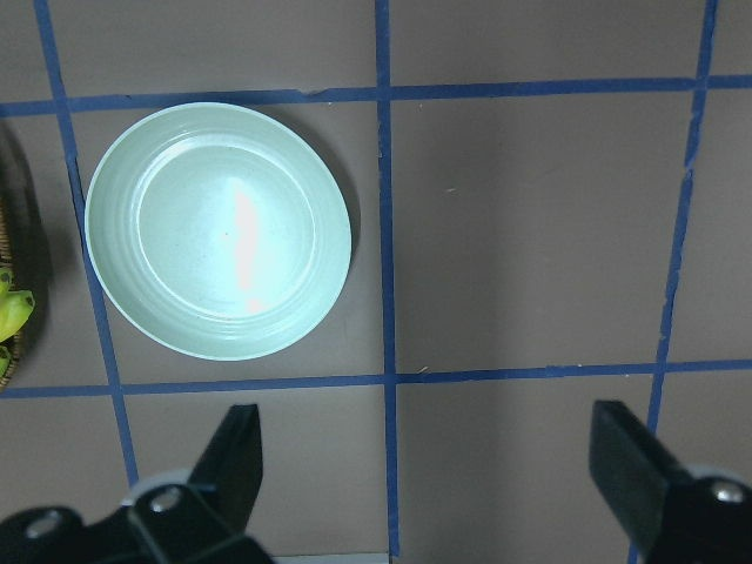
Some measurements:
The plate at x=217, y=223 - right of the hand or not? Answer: no
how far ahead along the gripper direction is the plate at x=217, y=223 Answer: 281 millimeters
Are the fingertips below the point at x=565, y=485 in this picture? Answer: no
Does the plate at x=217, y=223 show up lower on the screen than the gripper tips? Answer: no
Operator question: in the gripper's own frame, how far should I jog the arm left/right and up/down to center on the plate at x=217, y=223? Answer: left 150 millimeters and up 25 millimeters
